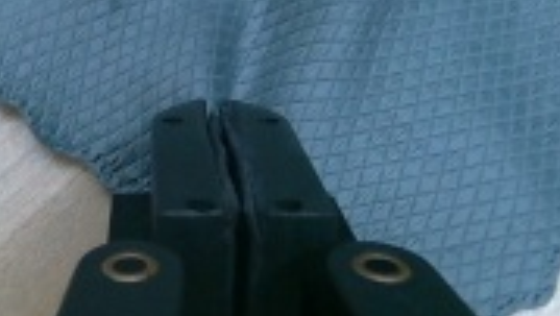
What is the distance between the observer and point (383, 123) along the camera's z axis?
0.403 ft

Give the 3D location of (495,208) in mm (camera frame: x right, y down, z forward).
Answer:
(35, 8, 122)

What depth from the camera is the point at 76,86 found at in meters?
0.102

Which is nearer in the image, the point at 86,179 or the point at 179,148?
the point at 179,148

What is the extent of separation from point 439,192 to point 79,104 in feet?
0.202

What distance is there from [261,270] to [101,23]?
4.8 cm

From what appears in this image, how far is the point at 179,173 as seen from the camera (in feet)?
0.268

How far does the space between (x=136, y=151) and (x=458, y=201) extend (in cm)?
5.6

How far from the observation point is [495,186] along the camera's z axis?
0.123 metres

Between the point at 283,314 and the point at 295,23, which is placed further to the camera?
the point at 295,23

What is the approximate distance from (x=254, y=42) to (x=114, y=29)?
1.06 inches

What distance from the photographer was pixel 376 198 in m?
0.109

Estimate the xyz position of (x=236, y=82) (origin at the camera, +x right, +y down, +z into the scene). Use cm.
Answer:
(-0.7, -1.1, 10.4)

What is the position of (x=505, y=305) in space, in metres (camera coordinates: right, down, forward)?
(0.035, 0.023, 0.118)

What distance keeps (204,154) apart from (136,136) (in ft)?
0.053

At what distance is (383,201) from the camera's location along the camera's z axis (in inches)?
4.29

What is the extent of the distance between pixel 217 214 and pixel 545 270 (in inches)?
2.65

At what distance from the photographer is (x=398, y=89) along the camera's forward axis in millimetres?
125

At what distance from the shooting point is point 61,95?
10.7cm

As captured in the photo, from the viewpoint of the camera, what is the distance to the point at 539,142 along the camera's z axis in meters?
0.126
